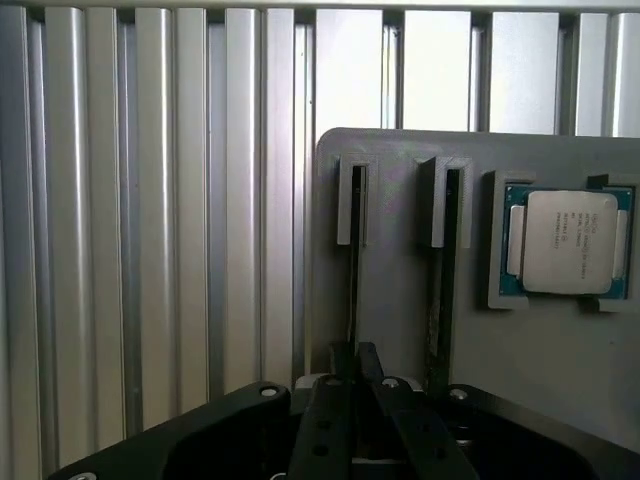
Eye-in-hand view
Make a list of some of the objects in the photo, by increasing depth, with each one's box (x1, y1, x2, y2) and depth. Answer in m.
1. silver CPU processor: [509, 190, 619, 295], 0.158 m
2. gray plastic tray: [307, 129, 640, 452], 0.175 m

